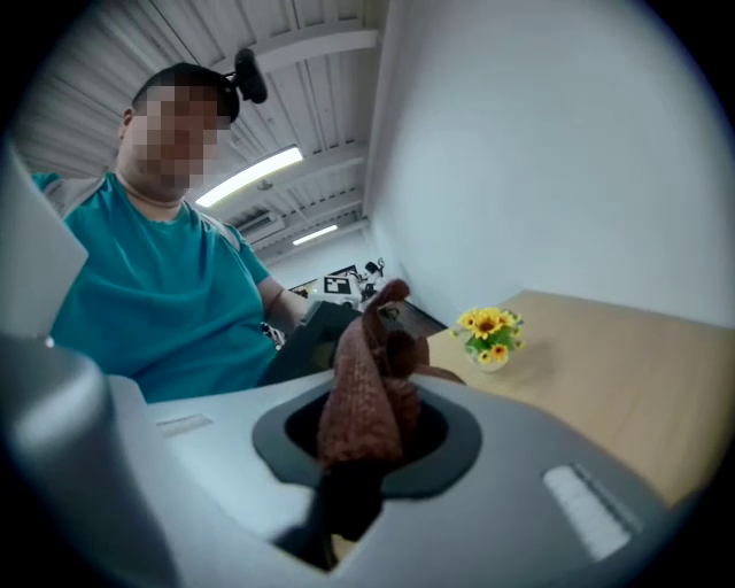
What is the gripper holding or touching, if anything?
It seems to be holding a brown, textured object that looks like soft fabric or knitwear.

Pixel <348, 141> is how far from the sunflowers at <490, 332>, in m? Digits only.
2.772

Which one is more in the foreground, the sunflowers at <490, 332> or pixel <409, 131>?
sunflowers at <490, 332>

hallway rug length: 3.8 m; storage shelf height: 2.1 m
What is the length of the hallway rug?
3.8 m

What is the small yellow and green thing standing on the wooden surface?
It is a small arrangement of yellow flowers with green leaves in a little round pot or vase.

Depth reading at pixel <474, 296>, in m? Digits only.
1.273

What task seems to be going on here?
Someone seems to be handling a brown, textured item with the gripper beside a table.

